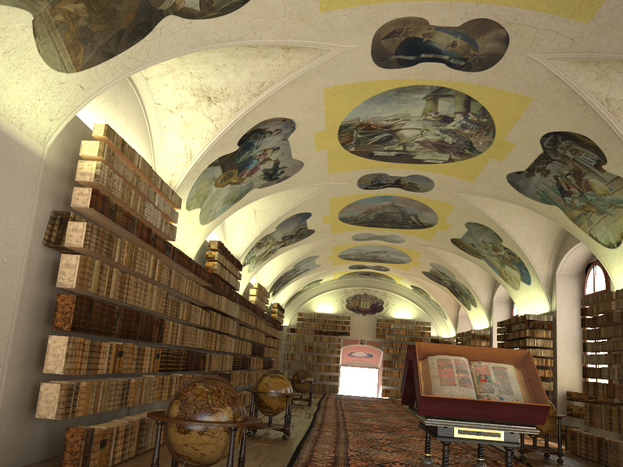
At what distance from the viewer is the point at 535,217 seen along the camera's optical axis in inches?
706

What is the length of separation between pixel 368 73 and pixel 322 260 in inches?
746

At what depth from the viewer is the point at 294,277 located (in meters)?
30.6

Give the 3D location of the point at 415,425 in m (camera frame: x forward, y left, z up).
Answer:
(17.60, -3.25, -6.01)

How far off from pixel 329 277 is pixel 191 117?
25.0m

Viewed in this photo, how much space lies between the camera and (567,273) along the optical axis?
18.9 metres

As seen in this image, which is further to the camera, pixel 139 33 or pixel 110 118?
pixel 110 118

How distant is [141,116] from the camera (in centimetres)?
1116

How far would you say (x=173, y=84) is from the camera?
10.9 metres

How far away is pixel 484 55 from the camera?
415 inches

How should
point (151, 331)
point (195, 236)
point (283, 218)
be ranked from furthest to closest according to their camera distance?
point (283, 218) → point (195, 236) → point (151, 331)

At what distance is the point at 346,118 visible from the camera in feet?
43.7

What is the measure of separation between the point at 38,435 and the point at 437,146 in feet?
36.8

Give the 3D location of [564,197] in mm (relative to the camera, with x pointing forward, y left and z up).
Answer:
(14427, -6426, 916)

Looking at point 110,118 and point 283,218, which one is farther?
point 283,218

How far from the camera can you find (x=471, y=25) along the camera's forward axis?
9.73m

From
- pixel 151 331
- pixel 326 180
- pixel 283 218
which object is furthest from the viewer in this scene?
pixel 283 218

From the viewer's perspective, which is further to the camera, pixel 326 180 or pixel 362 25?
pixel 326 180

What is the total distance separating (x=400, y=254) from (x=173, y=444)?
23.4m

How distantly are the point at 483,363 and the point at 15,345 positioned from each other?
19.0 ft

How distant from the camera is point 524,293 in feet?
68.9

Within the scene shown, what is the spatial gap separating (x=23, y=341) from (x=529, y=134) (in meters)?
10.9

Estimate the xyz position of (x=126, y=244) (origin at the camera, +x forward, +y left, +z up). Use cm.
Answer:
(912, 298, -17)
